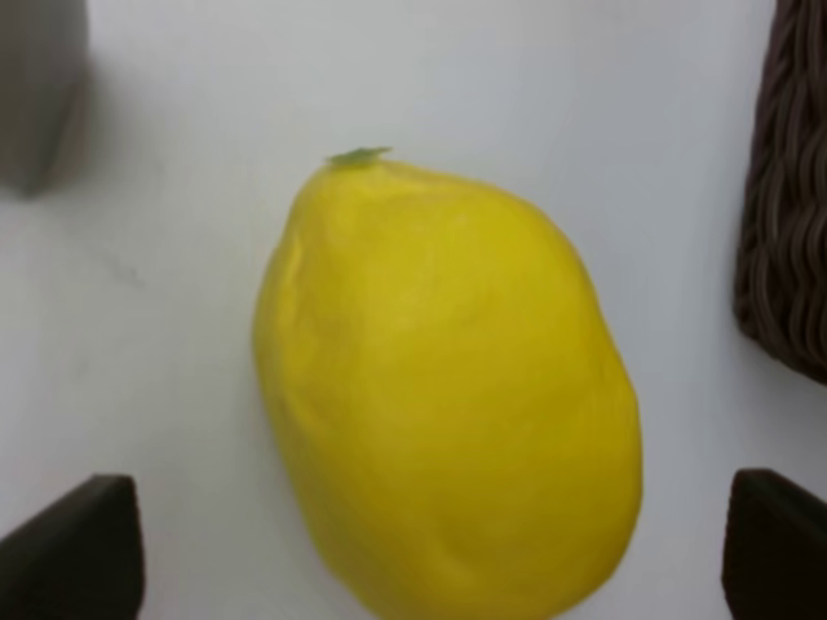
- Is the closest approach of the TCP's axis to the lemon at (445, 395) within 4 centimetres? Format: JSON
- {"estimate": true}
